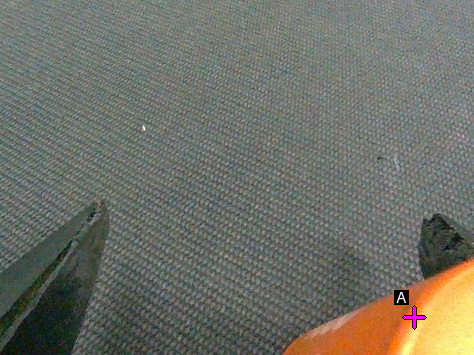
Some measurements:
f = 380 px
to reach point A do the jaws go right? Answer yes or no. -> Yes
